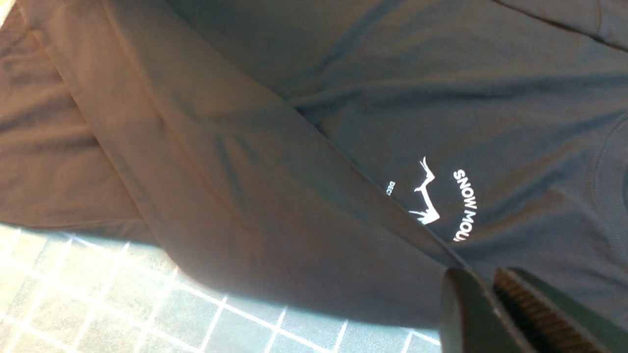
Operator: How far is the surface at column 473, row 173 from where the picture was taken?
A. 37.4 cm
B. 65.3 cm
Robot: A
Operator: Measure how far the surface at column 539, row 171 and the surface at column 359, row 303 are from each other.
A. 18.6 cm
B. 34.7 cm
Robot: A
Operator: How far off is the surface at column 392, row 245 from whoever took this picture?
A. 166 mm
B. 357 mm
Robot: B
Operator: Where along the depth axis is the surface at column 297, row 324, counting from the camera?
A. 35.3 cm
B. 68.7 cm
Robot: A
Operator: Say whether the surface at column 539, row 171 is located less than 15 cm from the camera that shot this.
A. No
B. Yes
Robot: A
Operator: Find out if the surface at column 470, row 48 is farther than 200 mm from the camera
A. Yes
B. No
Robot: A
